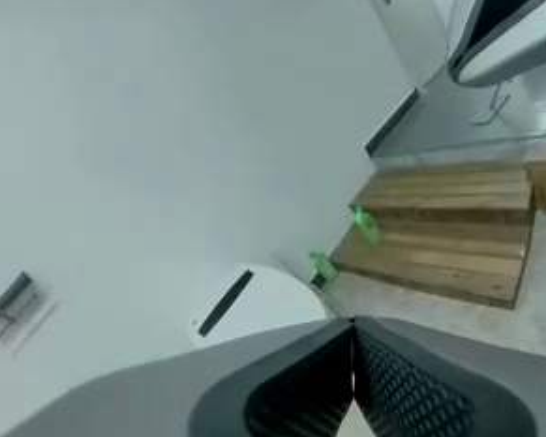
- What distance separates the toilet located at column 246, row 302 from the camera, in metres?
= 1.110
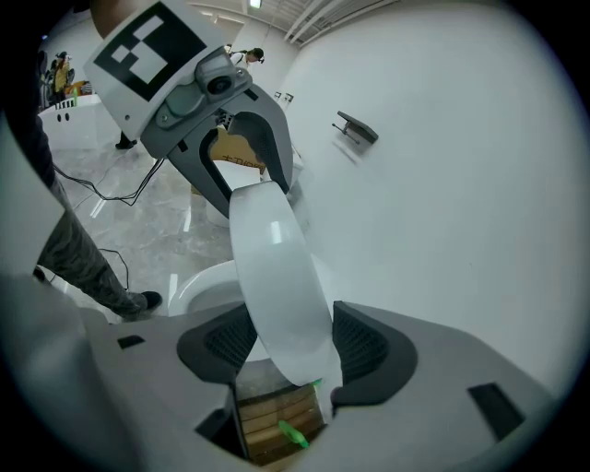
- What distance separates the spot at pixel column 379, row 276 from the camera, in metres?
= 0.485
